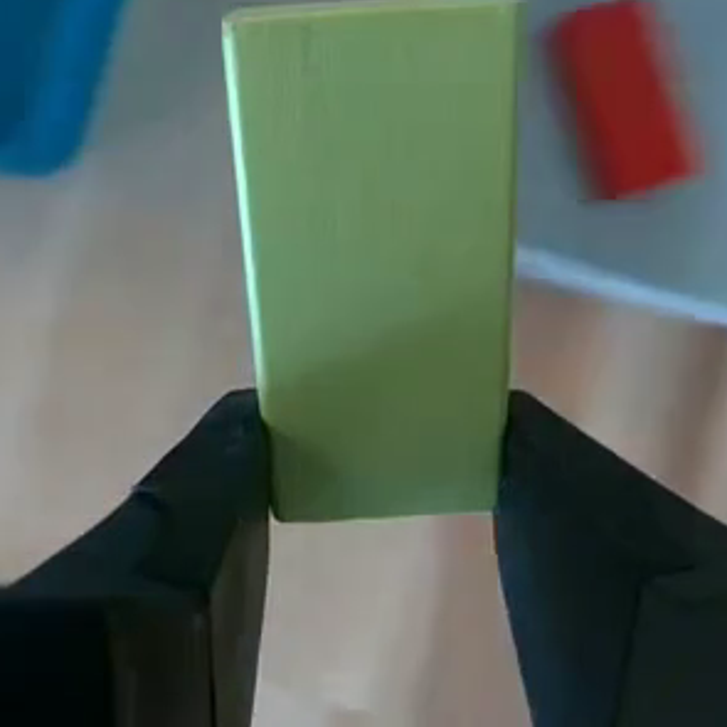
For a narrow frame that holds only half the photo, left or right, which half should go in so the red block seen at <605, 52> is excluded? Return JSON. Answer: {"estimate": "left"}
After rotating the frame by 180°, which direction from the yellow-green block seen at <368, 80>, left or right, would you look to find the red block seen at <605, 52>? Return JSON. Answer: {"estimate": "left"}
